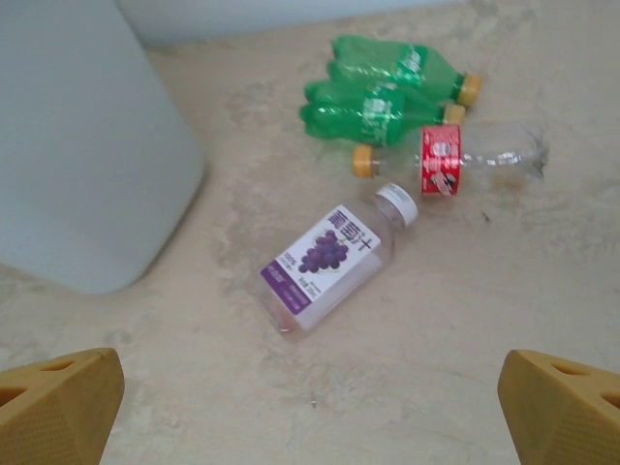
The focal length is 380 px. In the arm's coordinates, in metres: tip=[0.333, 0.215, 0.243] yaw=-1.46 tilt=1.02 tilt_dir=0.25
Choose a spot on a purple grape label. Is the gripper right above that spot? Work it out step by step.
Purple grape label: at (334, 257)
Where the gripper would land: (381, 428)
Error right in the picture ≈ -0.024 m
Error up in the picture ≈ 0.123 m
Picture right, in the arm's axes = (cos(yaw), sin(yaw)) = (cos(-1.46), sin(-1.46)) = (0.111, -0.994)
Picture up, in the arm's axes = (-sin(yaw), cos(yaw)) = (0.994, 0.111)
Move = error right · picture right + error up · picture up = -0.024 · (0.111, -0.994) + 0.123 · (0.994, 0.111) = (0.120, 0.038) m
New position = tip + move = (0.333, 0.215) + (0.120, 0.038) = (0.453, 0.253) m
Distance to move = √(0.120² + 0.038²) = 0.126 m
Lined up (within 0.02 m)? 0.126 ≥ 0.02, so no
